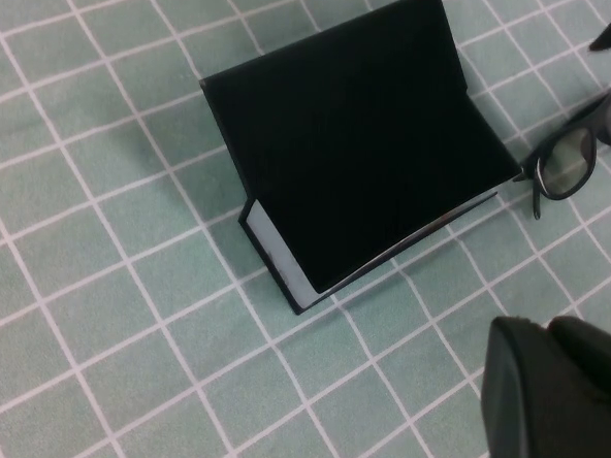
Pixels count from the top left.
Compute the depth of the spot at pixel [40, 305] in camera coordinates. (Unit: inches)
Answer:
12.7 inches.
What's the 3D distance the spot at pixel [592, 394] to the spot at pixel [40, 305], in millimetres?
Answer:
298 millimetres.
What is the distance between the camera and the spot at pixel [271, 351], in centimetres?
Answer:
34.7 centimetres.
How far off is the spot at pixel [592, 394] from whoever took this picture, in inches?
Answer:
3.2 inches.
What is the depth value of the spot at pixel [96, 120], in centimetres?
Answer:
36.7 centimetres.
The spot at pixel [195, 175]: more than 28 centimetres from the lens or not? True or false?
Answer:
True.
